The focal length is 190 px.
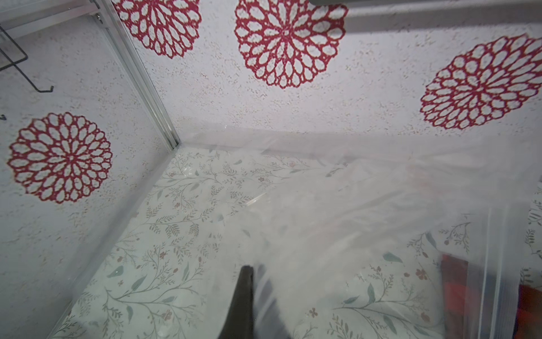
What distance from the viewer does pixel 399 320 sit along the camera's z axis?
28.2 cm

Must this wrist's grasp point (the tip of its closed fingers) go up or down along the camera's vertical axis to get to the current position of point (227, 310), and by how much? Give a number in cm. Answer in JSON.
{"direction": "down", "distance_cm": 17.7}

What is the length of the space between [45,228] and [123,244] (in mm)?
137

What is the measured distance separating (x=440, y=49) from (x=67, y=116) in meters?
0.708

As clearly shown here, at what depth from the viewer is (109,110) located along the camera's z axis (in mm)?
470

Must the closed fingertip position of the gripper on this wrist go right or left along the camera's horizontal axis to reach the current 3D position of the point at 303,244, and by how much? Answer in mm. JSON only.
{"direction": "right", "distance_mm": 90}

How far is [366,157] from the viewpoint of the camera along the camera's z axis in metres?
0.487

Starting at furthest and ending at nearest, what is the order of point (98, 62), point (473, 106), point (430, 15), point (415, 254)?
point (98, 62) → point (473, 106) → point (415, 254) → point (430, 15)

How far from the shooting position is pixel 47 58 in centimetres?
34.7

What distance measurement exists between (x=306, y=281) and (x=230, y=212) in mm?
206

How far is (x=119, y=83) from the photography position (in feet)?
1.583

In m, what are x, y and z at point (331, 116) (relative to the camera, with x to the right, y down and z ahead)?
(0.175, -0.113, 0.448)

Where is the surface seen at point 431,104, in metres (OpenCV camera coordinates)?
(0.351, -0.119, 0.382)

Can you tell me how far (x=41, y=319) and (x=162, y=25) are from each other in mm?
597

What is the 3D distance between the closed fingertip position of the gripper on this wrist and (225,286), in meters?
0.298

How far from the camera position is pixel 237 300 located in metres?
0.224

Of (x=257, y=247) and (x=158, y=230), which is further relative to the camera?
(x=158, y=230)

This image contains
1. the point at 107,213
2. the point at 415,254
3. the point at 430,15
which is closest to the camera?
the point at 430,15

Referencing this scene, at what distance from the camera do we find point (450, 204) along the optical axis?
37.7 centimetres

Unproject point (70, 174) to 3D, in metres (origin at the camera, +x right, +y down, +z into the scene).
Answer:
(-0.398, 0.013, 0.403)

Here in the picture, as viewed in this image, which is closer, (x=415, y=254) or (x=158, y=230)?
(x=415, y=254)

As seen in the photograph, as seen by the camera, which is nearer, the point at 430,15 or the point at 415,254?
the point at 430,15

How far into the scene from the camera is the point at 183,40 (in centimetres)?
40.3

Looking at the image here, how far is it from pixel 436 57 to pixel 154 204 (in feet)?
2.138

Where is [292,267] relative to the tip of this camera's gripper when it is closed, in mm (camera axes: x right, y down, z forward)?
(64, 121, 253)

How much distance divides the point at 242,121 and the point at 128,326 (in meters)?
0.459

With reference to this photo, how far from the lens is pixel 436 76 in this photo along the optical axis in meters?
0.348
